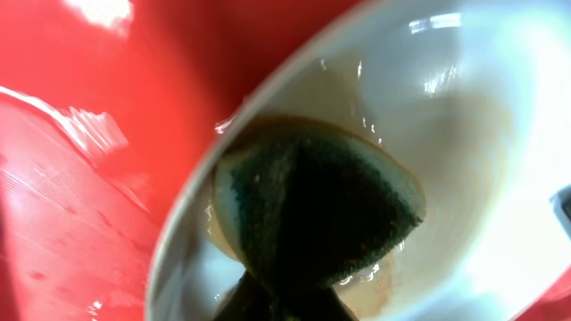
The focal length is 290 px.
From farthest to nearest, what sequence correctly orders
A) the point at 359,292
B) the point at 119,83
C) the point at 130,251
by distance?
the point at 359,292
the point at 130,251
the point at 119,83

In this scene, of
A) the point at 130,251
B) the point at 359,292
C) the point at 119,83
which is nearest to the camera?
the point at 119,83

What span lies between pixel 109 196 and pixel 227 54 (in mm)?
45

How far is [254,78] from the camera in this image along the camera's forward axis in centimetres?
6.8

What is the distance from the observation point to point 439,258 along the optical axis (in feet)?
0.423

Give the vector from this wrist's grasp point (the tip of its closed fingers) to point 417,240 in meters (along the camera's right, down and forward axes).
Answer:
(0.055, -0.001, 0.024)

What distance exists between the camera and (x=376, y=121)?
8.3cm

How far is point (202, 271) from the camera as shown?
92 millimetres

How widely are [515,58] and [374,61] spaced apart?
0.048m

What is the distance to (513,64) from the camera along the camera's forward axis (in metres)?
0.087

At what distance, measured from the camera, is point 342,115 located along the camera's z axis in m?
0.078

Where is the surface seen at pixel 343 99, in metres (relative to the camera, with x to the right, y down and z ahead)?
(0.015, -0.016, 0.076)

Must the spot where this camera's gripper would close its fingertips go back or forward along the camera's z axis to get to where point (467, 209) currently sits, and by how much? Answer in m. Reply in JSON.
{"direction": "forward", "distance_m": 0.024}

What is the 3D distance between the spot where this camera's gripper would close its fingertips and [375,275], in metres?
0.049

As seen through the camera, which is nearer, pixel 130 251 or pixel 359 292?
pixel 130 251

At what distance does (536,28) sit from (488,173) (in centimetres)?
5.3

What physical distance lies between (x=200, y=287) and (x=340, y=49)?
0.275 ft

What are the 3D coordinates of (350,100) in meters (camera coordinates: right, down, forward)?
(0.017, -0.016, 0.077)

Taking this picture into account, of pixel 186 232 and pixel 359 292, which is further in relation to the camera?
pixel 359 292

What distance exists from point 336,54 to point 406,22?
0.019 meters

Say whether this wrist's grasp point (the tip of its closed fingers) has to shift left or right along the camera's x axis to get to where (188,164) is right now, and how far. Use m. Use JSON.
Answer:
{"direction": "left", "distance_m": 0.023}

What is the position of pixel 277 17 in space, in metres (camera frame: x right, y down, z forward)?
(-0.002, -0.032, 0.064)

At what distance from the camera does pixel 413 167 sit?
98 millimetres

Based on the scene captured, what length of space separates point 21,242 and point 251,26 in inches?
3.03

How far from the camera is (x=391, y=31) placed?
0.230ft

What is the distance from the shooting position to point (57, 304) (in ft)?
0.276

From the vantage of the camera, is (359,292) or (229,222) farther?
(359,292)
